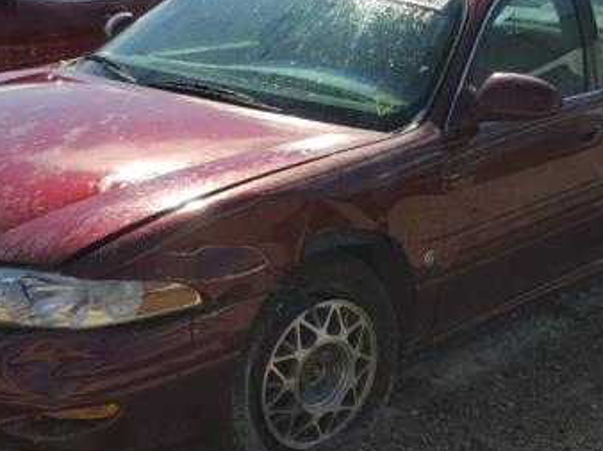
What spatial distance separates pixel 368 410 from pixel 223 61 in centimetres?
141

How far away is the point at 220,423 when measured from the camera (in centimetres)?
299

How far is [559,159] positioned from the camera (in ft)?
13.4

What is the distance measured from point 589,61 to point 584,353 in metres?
1.20

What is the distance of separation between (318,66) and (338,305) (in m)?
0.95

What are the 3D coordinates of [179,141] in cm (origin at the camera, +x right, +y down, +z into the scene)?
(-38, -26, 319)

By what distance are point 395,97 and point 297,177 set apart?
673 millimetres

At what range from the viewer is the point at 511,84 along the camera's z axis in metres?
3.56

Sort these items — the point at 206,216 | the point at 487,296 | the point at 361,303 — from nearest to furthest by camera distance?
1. the point at 206,216
2. the point at 361,303
3. the point at 487,296

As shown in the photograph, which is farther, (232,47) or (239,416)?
(232,47)

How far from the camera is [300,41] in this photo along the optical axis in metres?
3.84

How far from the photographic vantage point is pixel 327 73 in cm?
369

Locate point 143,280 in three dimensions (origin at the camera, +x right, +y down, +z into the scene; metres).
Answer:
(-0.41, 0.14, 2.68)

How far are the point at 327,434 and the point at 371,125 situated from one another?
1.02 meters

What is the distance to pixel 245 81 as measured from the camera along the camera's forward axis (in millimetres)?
3774

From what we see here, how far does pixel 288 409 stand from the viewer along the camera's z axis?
126 inches

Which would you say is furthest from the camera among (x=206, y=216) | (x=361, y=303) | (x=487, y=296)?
(x=487, y=296)

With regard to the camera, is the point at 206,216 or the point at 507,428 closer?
the point at 206,216

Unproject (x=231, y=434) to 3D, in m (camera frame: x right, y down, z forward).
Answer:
(-0.21, 0.61, 3.06)

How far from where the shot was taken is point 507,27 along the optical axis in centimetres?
395

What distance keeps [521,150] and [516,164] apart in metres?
0.06

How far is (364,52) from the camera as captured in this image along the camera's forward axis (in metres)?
3.71
